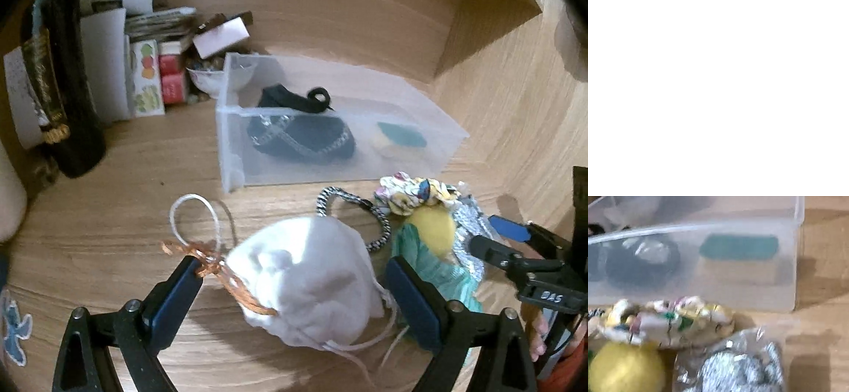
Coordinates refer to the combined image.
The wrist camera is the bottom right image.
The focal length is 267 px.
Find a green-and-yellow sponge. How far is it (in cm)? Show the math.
Position in the image: (738, 248)
Endpoints: (700, 257), (778, 260)
Apparent span = √((778 - 700)² + (260 - 257)²) = 78 px
True span ≈ 5.0 cm
Depth = focal length × true span / apparent span = 267 × 5.0 / 78 = 17.1 cm
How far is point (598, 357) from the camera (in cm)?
13.8
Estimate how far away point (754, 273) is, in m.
0.172
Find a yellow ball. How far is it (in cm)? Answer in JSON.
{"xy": [626, 376], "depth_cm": 12.7}
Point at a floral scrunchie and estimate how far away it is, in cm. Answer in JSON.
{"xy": [669, 324], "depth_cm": 13.5}
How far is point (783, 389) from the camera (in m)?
0.120
